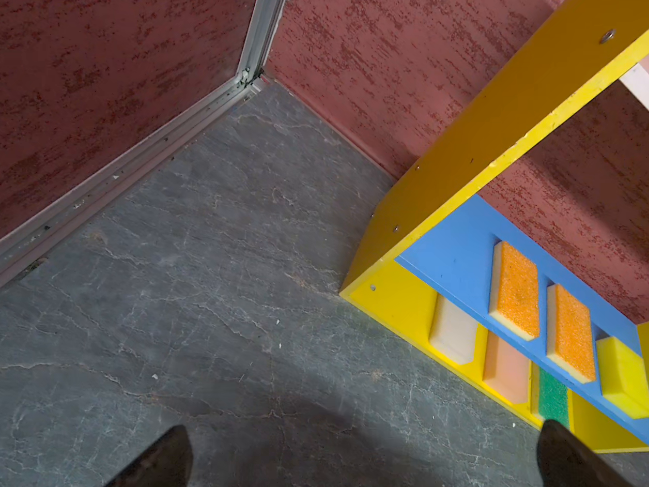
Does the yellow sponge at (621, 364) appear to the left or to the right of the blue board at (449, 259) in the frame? right
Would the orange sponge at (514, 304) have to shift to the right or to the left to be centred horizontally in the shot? left
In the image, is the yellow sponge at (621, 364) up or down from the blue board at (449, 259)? down
